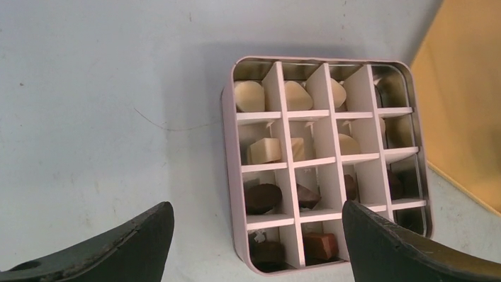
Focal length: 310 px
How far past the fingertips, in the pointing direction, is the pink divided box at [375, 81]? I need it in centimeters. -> 18.7
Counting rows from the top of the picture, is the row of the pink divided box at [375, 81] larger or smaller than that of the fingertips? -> smaller
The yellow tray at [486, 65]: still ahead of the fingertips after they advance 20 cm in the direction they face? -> yes
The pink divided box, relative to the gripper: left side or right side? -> right
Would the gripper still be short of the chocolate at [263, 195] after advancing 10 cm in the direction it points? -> no
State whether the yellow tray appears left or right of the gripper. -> right
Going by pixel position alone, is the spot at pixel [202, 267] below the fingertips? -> yes
